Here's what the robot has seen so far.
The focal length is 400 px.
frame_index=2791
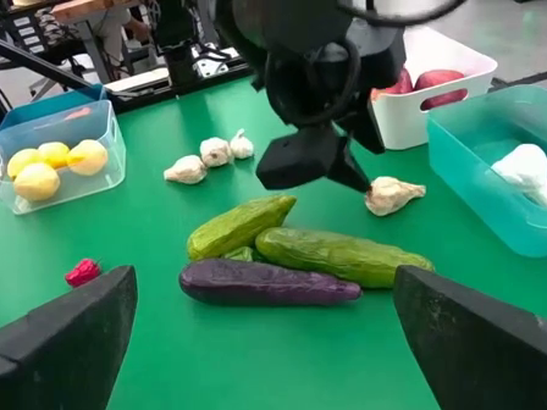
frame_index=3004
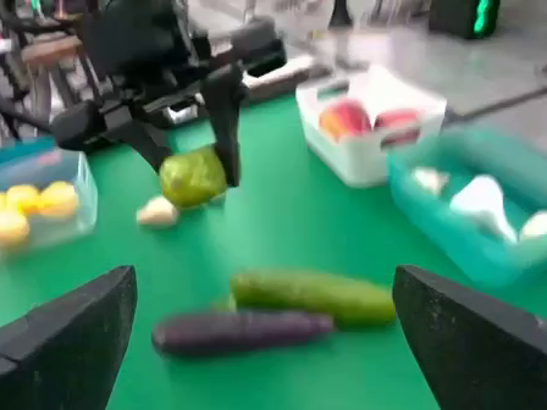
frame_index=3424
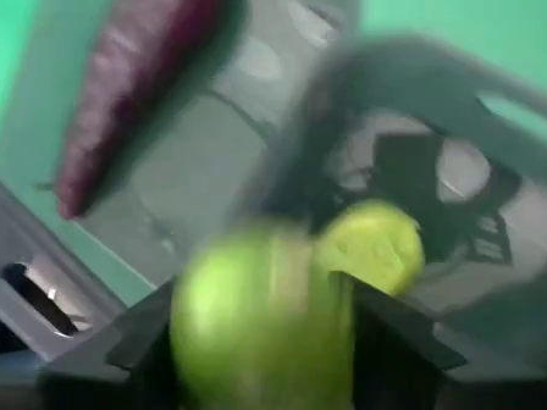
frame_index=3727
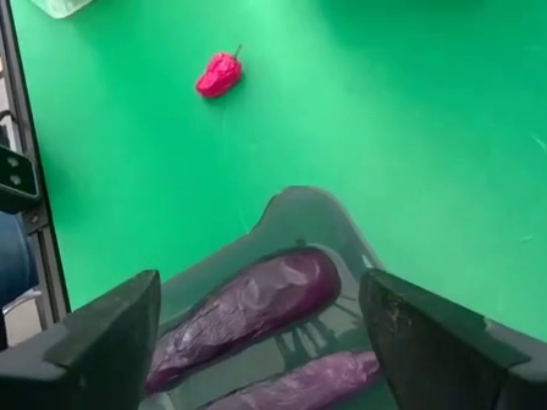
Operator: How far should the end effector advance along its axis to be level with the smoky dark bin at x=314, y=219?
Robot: 10.2 cm
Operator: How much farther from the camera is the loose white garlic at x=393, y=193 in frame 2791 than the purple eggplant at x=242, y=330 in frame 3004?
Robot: 6.0 cm
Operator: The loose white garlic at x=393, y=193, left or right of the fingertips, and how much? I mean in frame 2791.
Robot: right 16.3 cm
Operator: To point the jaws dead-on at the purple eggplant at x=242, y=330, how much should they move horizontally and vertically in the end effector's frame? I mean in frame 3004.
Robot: left 0.2 cm, down 17.1 cm
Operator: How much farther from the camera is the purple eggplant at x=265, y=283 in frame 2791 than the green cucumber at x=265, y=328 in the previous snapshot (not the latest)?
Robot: 29.5 cm
